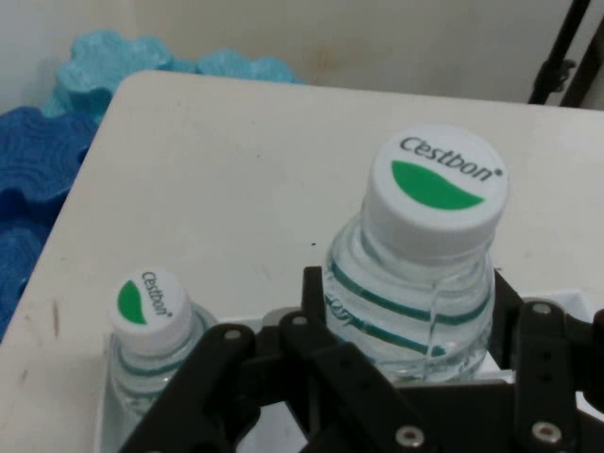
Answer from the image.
Along the camera's viewing axis, the point at <209, 323> is 27 centimeters out.
The estimated distance from the point at <2, 161> to the point at <147, 114> is 15 centimeters.
The vector from the point at <209, 323> to the point at <308, 39> has a length of 76 centimeters.
